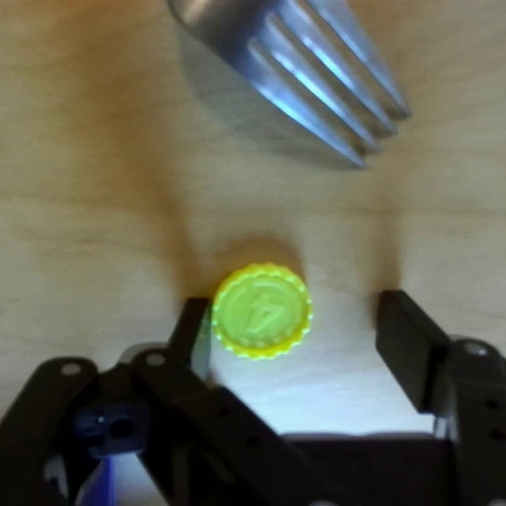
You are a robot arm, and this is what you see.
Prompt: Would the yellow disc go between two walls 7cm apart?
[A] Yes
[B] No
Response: A

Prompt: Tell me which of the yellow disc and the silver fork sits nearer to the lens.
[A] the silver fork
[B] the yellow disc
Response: A

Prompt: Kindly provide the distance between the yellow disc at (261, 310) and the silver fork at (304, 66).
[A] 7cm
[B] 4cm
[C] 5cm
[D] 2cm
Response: A

